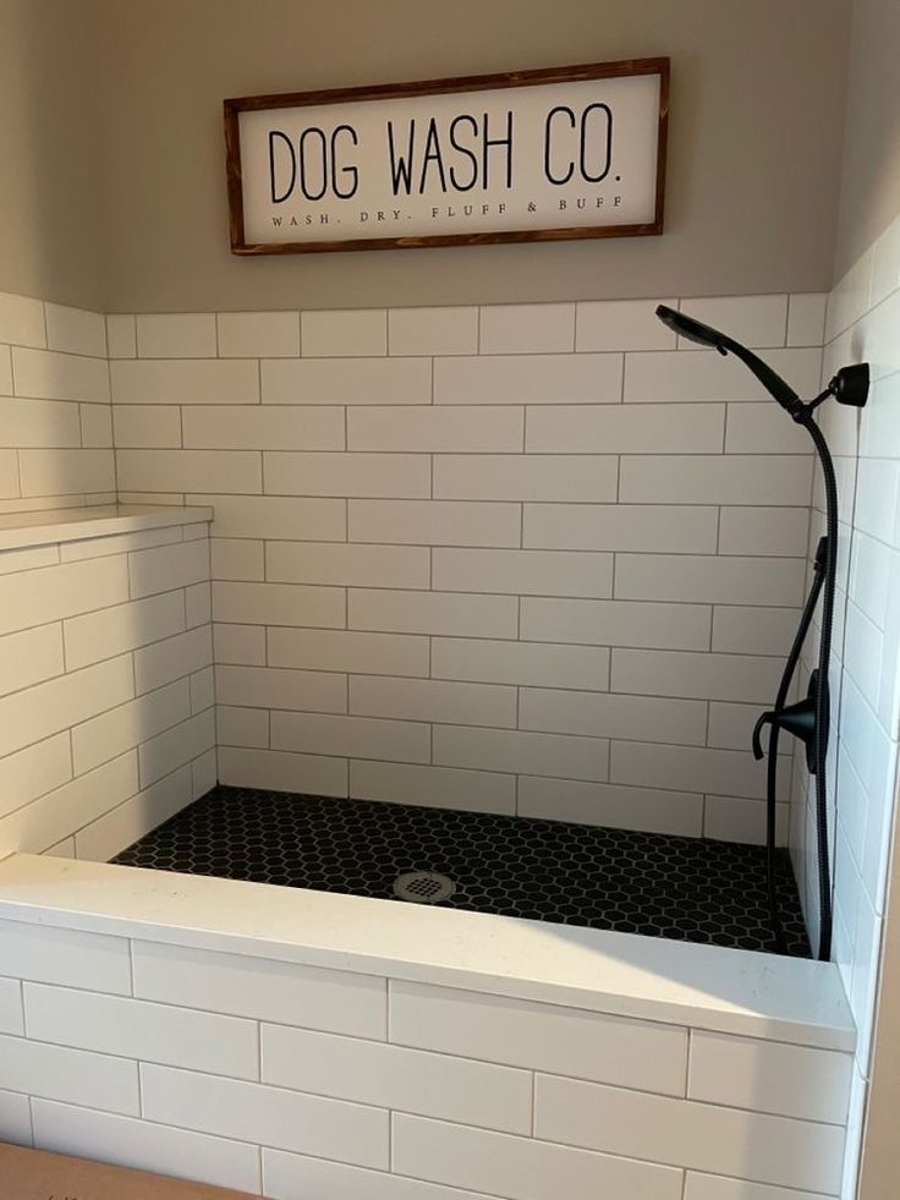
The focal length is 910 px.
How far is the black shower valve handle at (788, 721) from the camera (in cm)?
128.5
